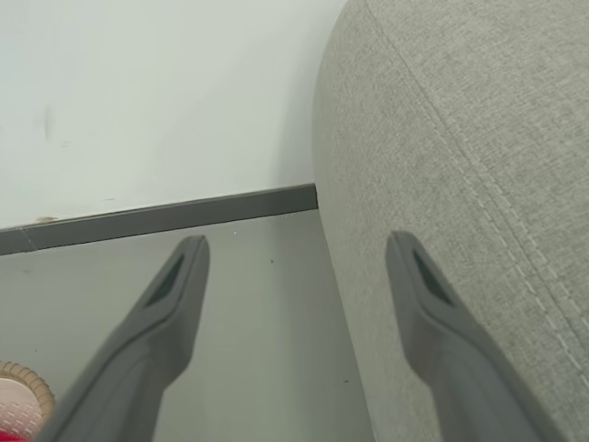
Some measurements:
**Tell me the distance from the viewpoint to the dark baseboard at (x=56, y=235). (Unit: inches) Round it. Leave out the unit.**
23

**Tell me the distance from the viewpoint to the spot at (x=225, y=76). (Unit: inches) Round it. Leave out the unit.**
18

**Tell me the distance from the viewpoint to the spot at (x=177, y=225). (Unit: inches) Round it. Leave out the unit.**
23

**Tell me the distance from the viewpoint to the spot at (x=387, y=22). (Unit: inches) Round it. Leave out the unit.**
10

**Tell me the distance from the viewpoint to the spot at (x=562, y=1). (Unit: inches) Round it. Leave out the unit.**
8

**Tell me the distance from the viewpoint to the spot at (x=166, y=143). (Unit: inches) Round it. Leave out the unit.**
20

